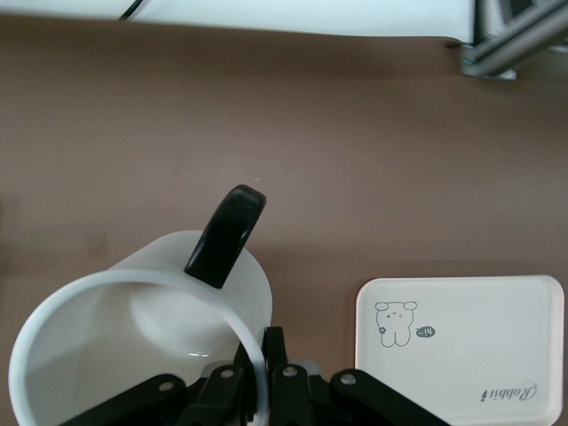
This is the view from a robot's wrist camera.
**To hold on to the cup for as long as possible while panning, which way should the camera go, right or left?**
Left

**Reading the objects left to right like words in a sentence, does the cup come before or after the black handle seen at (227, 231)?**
Before

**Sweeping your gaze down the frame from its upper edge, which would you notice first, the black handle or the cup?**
The black handle

